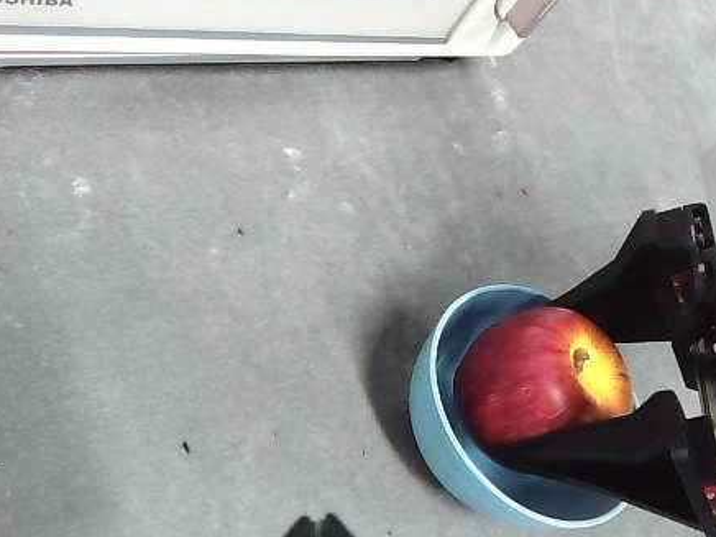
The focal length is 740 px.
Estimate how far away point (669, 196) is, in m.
0.579
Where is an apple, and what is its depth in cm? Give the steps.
Position in the image: (537, 371)
Opposite edges: (455, 392), (618, 350)
Apparent size = √((618 − 455)² + (392 − 350)²) = 168 px
Actual size ≈ 7.6 cm
Distance = focal length × actual size / apparent size = 740 × 7.6 / 168 = 33.5 cm
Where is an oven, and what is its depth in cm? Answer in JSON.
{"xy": [225, 4], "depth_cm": 37.2}
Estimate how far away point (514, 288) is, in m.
0.368
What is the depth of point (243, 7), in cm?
37.9
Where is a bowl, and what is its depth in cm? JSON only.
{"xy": [440, 437], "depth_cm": 33.6}
